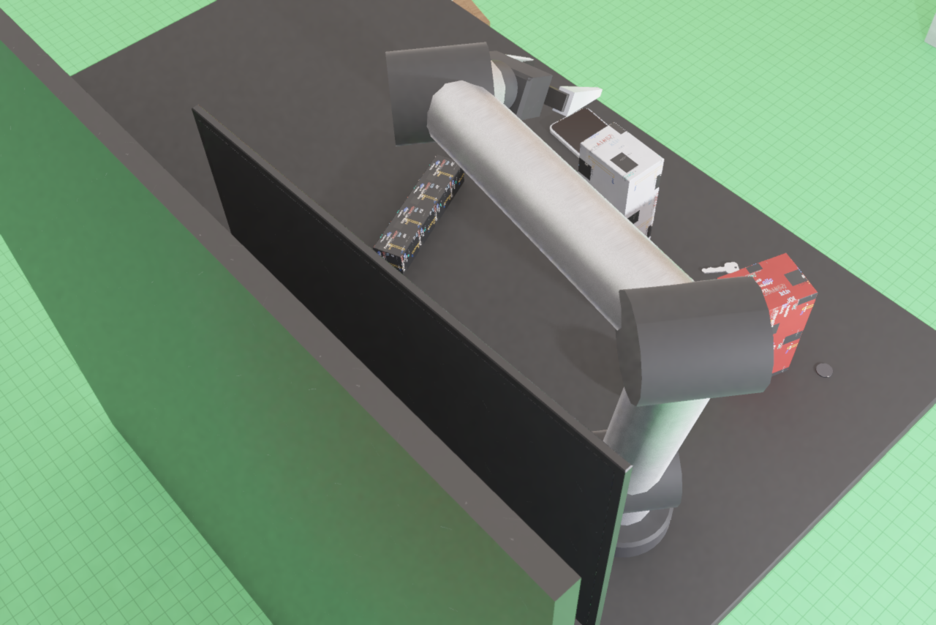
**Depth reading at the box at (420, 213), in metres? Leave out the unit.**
1.47

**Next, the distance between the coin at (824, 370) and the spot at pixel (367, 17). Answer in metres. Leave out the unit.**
0.98

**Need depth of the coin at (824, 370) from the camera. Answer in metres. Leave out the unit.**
1.34

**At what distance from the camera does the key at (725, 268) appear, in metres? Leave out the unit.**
1.44

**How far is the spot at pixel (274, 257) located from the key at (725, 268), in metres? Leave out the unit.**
0.68

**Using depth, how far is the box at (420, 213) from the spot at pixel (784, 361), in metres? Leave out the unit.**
0.53

